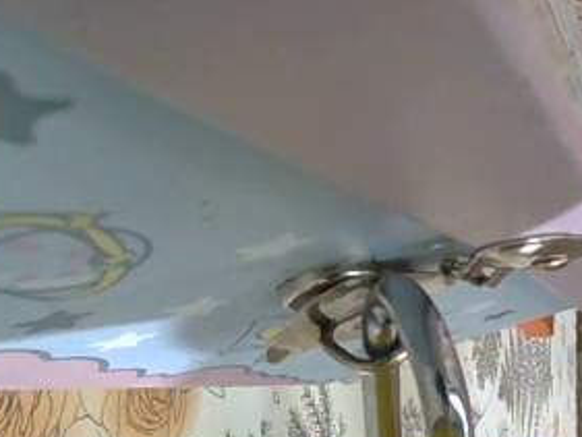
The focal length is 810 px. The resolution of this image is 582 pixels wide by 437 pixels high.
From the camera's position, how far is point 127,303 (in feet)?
0.317

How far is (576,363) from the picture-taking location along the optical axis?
0.724 metres

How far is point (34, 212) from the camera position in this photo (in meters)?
0.069

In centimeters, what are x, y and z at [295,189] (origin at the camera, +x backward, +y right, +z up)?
(-7.1, 0.1, 0.3)

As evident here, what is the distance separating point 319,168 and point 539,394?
506mm

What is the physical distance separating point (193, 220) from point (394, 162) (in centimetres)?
1.9

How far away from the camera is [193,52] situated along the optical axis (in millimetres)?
50

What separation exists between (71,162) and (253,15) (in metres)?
0.021

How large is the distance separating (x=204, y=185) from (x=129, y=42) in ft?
0.069

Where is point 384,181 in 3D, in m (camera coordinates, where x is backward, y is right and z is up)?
(-0.072, 0.008, 0.003)

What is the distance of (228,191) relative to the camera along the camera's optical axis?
0.070 metres

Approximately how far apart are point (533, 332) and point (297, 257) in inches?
17.25

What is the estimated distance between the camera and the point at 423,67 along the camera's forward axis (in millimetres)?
54

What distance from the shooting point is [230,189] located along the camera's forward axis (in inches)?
2.73

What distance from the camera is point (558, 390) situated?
0.584 m

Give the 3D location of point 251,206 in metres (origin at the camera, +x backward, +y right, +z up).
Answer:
(-0.073, -0.003, 0.001)

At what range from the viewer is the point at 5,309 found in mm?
92
